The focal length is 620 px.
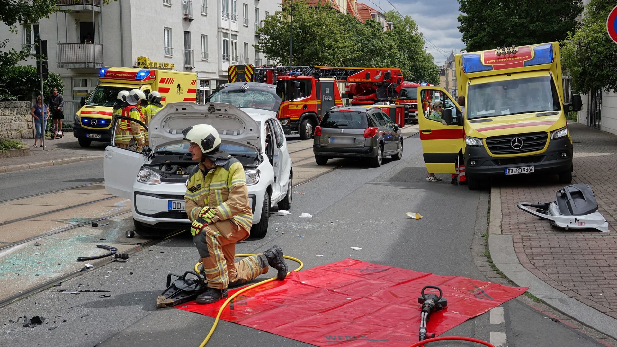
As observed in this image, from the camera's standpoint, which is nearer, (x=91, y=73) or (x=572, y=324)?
(x=572, y=324)

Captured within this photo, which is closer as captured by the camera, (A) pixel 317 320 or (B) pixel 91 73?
(A) pixel 317 320

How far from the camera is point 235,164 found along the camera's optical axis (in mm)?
5676

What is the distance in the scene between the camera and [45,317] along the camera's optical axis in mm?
5176

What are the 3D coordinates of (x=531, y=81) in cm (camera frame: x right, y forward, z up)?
(472, 1322, 196)

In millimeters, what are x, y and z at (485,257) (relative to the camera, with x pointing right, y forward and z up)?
(2118, 7457, -1001)

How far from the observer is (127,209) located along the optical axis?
410 inches

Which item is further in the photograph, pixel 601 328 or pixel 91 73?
pixel 91 73

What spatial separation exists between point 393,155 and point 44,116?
41.5 ft

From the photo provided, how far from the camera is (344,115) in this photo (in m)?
17.2

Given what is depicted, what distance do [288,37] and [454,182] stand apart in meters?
36.7

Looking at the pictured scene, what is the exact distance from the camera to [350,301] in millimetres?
5664

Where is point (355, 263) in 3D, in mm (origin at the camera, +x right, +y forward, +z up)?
(534, 7027, -1015)

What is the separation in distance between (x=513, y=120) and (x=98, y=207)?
26.9 feet

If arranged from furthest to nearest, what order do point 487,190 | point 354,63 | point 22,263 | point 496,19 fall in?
point 354,63 → point 496,19 → point 487,190 → point 22,263

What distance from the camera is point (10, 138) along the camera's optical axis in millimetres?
23453

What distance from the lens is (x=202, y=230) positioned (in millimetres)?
5480

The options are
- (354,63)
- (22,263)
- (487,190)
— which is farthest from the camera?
(354,63)

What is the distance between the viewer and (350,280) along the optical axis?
20.8 ft

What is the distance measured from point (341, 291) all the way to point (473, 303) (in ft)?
3.99

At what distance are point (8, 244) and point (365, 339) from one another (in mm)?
5205

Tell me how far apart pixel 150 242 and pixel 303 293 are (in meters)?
3.03

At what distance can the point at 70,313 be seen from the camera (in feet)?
17.4
